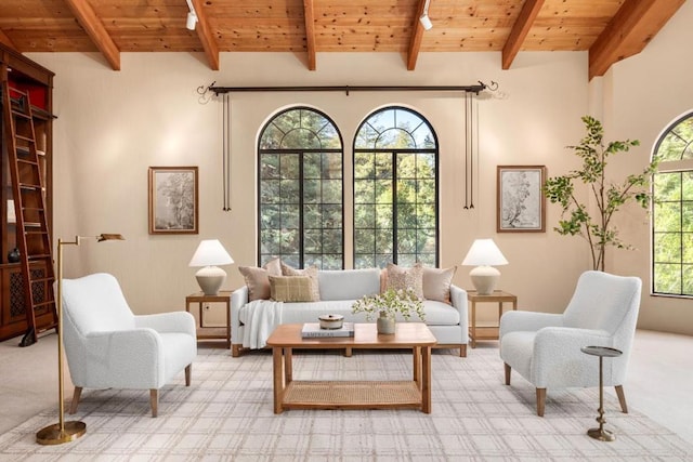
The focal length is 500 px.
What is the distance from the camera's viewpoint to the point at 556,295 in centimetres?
649

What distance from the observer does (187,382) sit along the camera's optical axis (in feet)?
12.9

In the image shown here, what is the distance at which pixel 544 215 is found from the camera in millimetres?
6453

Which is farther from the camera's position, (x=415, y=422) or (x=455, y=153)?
(x=455, y=153)

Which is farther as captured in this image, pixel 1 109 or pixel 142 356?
pixel 1 109

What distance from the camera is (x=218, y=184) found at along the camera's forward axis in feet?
21.2

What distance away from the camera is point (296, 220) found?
262 inches

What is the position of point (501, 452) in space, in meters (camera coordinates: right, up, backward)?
(0.84, -1.20, -2.69)

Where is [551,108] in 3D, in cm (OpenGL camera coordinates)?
(269, 160, -650)

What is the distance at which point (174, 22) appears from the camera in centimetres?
603

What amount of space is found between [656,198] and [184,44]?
621 centimetres

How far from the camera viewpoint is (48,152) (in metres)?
6.37

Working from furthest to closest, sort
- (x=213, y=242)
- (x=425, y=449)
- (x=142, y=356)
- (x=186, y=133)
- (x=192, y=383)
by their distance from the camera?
(x=186, y=133)
(x=213, y=242)
(x=192, y=383)
(x=142, y=356)
(x=425, y=449)

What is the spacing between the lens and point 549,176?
21.3ft

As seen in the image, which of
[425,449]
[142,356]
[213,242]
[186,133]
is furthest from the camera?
[186,133]

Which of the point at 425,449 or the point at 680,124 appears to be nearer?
the point at 425,449

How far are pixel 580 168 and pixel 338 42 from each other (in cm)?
354

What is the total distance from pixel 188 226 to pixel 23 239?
5.96ft

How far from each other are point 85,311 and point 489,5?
17.4ft

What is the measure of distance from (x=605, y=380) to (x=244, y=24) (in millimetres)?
5348

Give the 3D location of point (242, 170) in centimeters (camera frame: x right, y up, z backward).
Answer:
(-136, 79, -646)

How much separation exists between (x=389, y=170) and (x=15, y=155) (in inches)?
171

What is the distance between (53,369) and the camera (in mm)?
4461
